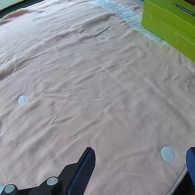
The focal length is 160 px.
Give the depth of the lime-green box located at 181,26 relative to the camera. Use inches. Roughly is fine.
13 in, roughly.
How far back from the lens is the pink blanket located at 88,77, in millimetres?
That's 291 mm.
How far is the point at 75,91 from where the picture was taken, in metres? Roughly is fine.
0.27 m or so.
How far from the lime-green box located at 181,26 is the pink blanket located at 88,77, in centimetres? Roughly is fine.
~25 cm
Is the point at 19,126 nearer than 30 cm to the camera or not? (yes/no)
Yes
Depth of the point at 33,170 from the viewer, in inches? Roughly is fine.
It's about 7 in away.
